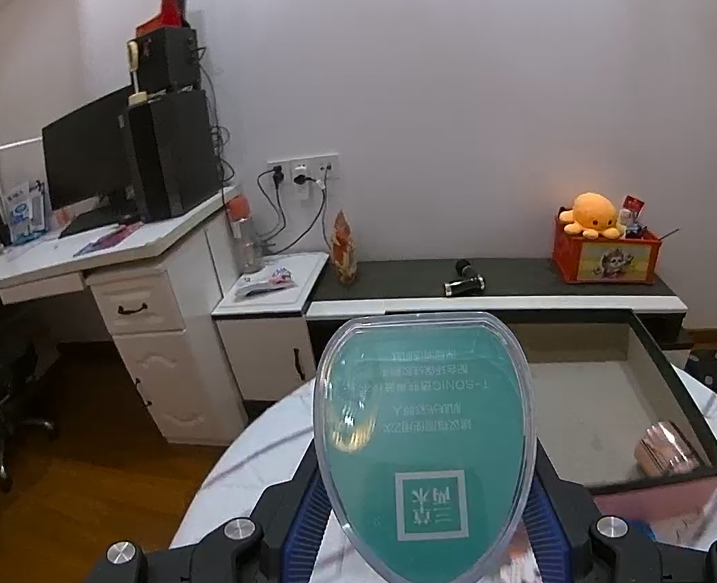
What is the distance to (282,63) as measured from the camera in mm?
1231

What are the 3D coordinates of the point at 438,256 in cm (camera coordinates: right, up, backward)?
(27.8, 12.5, -146.6)

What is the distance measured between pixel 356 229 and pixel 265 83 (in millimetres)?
604

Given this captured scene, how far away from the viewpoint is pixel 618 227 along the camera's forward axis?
3.716ft

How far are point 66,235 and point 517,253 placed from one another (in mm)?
1705

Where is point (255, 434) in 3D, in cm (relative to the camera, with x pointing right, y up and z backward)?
(-10.4, -13.5, -38.4)

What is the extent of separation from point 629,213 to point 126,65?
6.338 ft

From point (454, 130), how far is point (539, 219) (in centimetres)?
42.6

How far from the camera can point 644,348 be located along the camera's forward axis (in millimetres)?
359

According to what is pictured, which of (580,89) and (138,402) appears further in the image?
(138,402)

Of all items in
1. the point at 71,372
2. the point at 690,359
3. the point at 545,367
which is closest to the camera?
the point at 545,367

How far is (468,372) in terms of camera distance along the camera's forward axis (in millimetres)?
92

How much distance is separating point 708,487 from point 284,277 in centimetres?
122.0

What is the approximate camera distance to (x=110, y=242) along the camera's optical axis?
107.8cm

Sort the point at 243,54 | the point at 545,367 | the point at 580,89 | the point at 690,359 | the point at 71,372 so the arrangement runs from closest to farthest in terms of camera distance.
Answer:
the point at 545,367 → the point at 580,89 → the point at 243,54 → the point at 690,359 → the point at 71,372

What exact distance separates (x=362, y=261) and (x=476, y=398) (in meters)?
1.42

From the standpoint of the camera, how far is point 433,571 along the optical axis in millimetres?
71

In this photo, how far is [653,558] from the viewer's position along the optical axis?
0.05 metres

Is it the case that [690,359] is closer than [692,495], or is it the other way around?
[692,495]

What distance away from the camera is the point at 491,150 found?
127.1 centimetres

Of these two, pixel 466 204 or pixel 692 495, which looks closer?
pixel 692 495

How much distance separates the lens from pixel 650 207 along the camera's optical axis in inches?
49.03

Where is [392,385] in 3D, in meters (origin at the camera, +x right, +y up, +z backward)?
(0.008, -0.021, -0.093)
